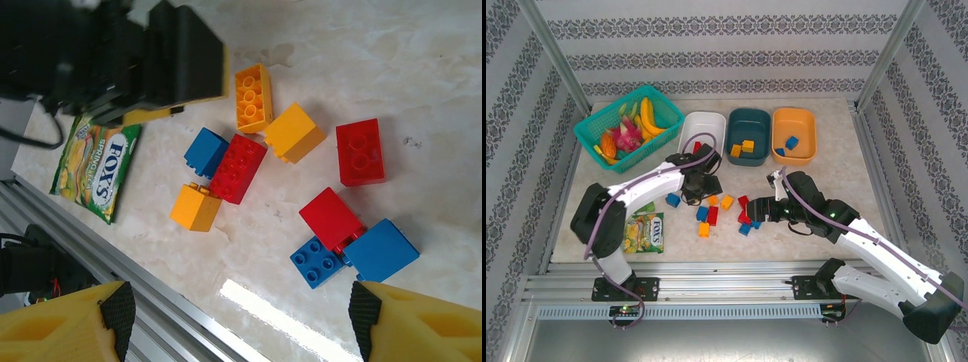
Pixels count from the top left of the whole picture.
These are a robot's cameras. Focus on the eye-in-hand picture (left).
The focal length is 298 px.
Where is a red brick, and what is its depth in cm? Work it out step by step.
Location: (331, 218)
Edges: (314, 198), (346, 239)
Span in the image = √((346 - 314)² + (239 - 198)²) = 52 px
True span ≈ 3.8 cm
Distance from the camera = focal length × true span / span in the image = 298 × 3.8 / 52 = 21.8 cm
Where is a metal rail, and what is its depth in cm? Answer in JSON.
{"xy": [150, 302], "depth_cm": 35.0}
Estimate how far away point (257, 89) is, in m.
0.297
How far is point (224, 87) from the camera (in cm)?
19.8
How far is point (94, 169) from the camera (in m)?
0.400
